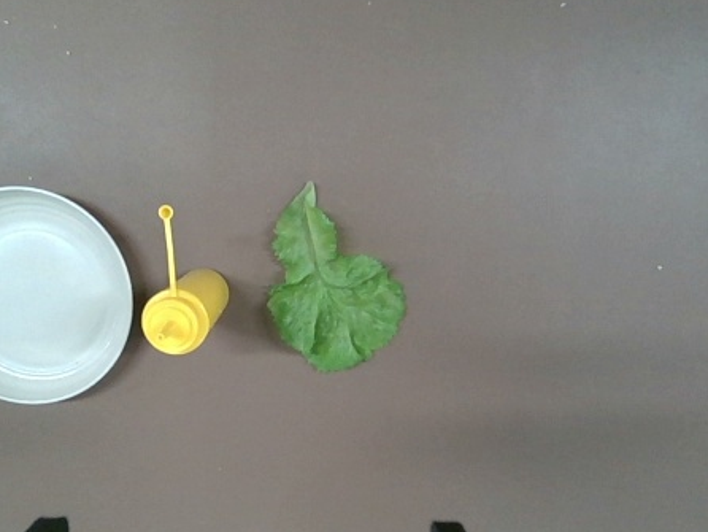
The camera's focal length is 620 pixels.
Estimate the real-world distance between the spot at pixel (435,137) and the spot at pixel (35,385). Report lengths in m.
distance from the spot at pixel (435,137) to the spot at pixel (35,385) is roughly 0.436 meters
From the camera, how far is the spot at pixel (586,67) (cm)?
From where the picture was taken, the spot at pixel (586,67) is about 57.1 centimeters away.
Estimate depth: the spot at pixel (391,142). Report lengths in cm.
The spot at pixel (391,142) has a depth from the camera of 56.4 centimeters.
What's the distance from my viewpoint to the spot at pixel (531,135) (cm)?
In this image, the depth of the spot at pixel (531,135) is roughly 57.3 centimeters.
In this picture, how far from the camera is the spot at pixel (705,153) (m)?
Seen from the camera, the spot at pixel (705,153) lies at a depth of 0.588 meters.
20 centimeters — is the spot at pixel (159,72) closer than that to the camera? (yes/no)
No.
